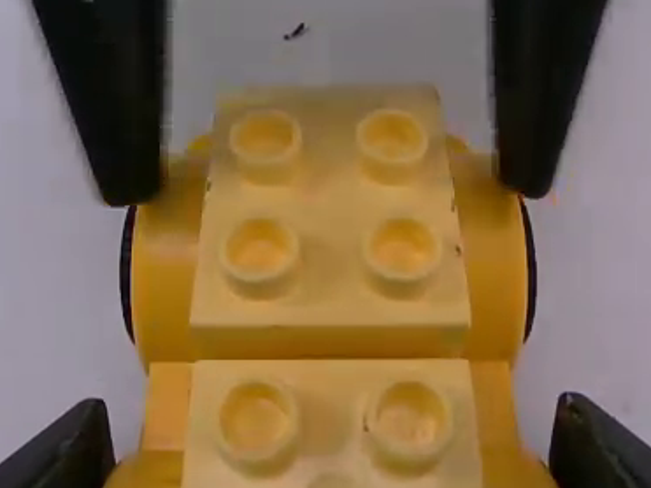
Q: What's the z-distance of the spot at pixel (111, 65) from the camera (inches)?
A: Approx. 3.1 inches.
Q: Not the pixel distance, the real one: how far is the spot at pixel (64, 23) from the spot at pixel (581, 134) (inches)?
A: Approx. 4.3 inches.
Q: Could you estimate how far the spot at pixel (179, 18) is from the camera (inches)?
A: Approx. 6.3 inches.
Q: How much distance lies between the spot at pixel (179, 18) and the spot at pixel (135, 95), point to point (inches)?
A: Approx. 3.4 inches.
